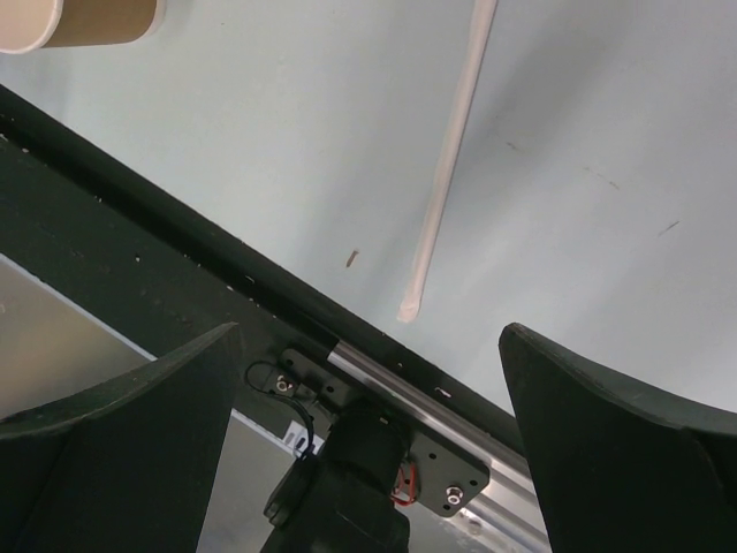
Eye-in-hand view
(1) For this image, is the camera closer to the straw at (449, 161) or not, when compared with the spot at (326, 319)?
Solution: Yes.
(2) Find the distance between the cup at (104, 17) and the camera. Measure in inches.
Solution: About 10.0 in.
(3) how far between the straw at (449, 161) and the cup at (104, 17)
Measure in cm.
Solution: About 21.8 cm.
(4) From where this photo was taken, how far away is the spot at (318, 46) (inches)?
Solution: About 11.0 in.
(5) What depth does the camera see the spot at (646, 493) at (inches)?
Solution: About 2.8 in.
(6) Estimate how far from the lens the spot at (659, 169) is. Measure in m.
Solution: About 0.254 m.
